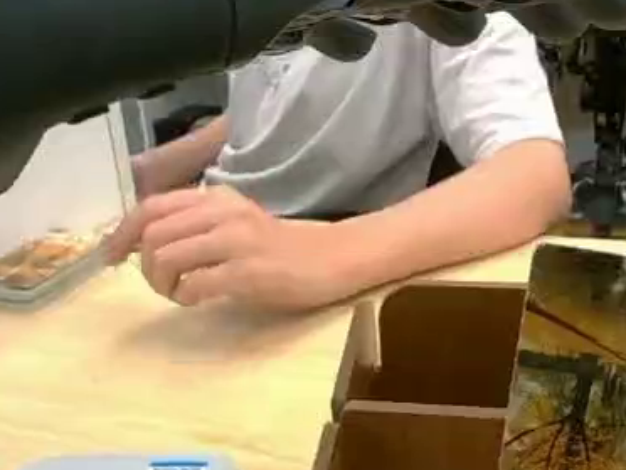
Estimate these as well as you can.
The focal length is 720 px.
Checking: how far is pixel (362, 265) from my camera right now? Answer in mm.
464 mm
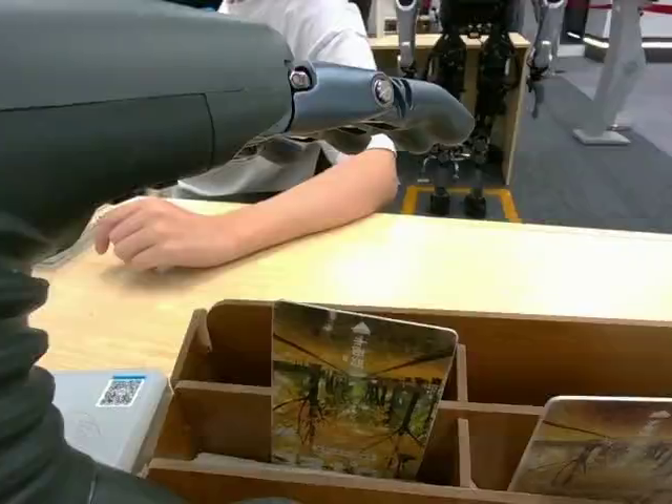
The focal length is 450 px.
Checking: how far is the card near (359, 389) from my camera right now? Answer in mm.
141 mm
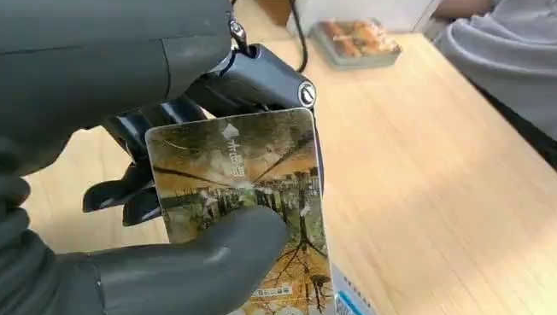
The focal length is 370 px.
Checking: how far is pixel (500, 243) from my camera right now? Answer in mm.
299 mm
